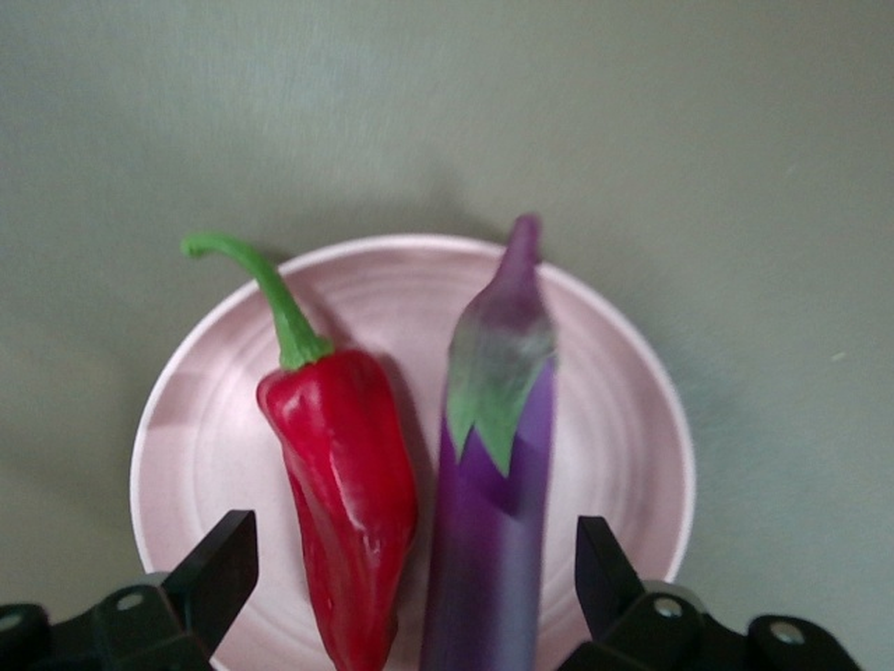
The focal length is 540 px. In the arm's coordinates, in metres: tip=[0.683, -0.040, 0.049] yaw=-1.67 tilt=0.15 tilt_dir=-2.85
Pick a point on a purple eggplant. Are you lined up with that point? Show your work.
Purple eggplant: at (482, 607)
Going straight down, the gripper lands at: (417, 519)
Error right in the image ≈ 0.019 m
Error up in the image ≈ -0.016 m
Image right, in the arm's axes = (cos(yaw), sin(yaw)) = (cos(-1.67), sin(-1.67)) = (-0.099, -0.995)
Image up, in the arm's axes = (-sin(yaw), cos(yaw)) = (0.995, -0.099)
Move = error right × image right + error up × image up = 0.019 × (-0.099, -0.995) + (-0.016) × (0.995, -0.099) = (-0.018, -0.017) m
Target = tip + move = (0.683, -0.040) + (-0.018, -0.017) = (0.665, -0.057) m
Distance to move = √((-0.018)² + (-0.017)²) = 0.025 m
Lined up (within 0.02 m)? 0.025 ≥ 0.02, so no
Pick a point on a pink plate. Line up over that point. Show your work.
Pink plate: at (389, 294)
Going straight down, the gripper lands at: (417, 519)
Error right in the image ≈ -0.007 m
Error up in the image ≈ 0.072 m
Image right, in the arm's axes = (cos(yaw), sin(yaw)) = (cos(-1.67), sin(-1.67)) = (-0.099, -0.995)
Image up, in the arm's axes = (-sin(yaw), cos(yaw)) = (0.995, -0.099)
Move = error right × image right + error up × image up = -0.007 × (-0.099, -0.995) + 0.072 × (0.995, -0.099) = (0.072, 0.000) m
Target = tip + move = (0.683, -0.040) + (0.072, 0.000) = (0.755, -0.040) m
Distance to move = √(0.072² + 0.000²) = 0.072 m
Lined up before moving (within 0.02 m)? 0.072 ≥ 0.02, so no
